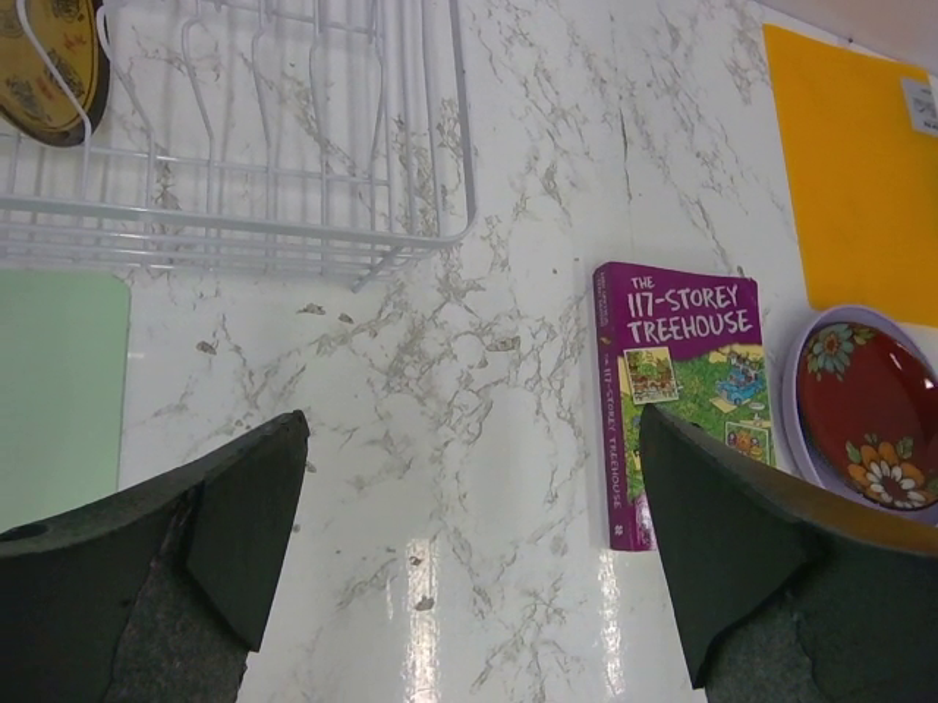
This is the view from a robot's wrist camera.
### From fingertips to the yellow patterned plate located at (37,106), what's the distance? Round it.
11 inches.

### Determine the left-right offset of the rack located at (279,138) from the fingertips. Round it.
5 inches left.

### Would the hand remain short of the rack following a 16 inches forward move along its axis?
No.

